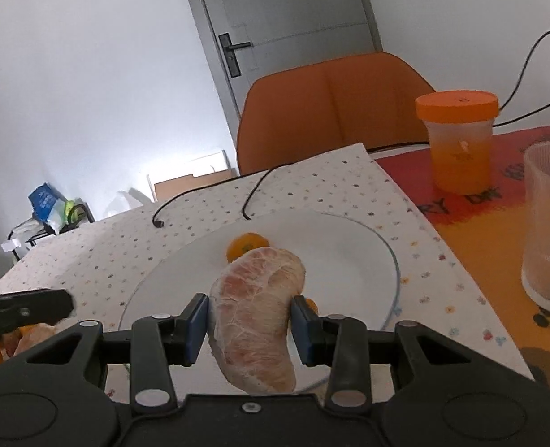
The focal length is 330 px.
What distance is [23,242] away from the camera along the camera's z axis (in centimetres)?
167.0

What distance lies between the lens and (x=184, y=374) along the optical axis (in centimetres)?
19.8

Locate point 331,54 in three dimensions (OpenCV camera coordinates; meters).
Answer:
(0.292, -0.837, 1.507)

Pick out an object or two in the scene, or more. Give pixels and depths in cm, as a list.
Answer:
- peeled pomelo segment (256, 316): 11.3 cm

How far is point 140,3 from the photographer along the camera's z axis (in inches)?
52.98

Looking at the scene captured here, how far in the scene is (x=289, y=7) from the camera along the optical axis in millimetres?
1398

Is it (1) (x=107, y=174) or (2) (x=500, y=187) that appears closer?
(2) (x=500, y=187)

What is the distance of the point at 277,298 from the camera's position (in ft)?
0.394

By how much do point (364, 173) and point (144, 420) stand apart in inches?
17.26

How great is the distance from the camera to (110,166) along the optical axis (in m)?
1.734

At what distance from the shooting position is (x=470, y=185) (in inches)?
12.98

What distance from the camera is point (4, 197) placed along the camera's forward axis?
175.9 centimetres

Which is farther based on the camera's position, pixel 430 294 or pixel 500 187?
pixel 500 187

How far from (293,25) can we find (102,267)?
1501 millimetres

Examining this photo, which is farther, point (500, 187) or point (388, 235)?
point (500, 187)

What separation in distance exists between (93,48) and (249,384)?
6.276ft

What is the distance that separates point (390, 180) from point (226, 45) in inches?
55.18

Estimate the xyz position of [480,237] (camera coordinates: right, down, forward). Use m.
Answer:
(0.191, 0.013, 0.268)
